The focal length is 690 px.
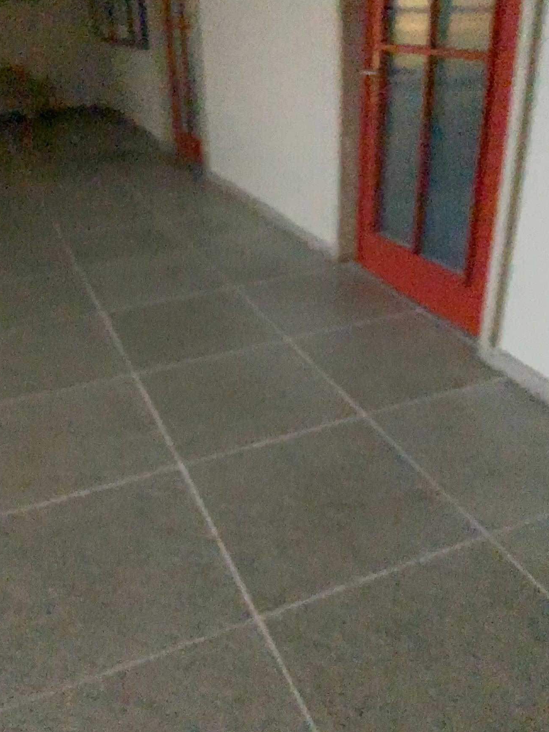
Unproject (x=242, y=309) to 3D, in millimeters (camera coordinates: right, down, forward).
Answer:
(-154, -276, 3338)

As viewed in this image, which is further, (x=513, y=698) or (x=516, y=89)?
(x=516, y=89)

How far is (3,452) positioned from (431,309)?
6.38 feet

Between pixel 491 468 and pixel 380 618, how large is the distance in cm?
72

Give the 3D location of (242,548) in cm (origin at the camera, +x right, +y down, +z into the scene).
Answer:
(-9, 50, 191)

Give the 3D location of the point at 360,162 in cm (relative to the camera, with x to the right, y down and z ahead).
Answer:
(44, -105, 353)

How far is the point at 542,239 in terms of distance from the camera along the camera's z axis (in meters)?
2.40

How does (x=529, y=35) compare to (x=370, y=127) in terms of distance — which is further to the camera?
(x=370, y=127)

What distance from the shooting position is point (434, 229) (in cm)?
346

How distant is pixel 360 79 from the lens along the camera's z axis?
337 cm

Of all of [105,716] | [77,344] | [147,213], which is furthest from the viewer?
[147,213]

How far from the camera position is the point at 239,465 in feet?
7.34

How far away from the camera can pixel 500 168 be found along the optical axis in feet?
8.42

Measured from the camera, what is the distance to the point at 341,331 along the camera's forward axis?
3.09 metres

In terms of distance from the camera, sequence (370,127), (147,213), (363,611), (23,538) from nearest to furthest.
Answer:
(363,611)
(23,538)
(370,127)
(147,213)

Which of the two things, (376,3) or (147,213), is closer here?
(376,3)

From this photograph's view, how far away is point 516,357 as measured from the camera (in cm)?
266

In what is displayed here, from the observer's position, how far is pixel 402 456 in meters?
2.25

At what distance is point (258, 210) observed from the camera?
4755mm

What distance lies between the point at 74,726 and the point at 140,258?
292 centimetres

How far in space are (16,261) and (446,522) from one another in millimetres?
3082

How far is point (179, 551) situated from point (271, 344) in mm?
1273

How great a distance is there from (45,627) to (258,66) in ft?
12.2
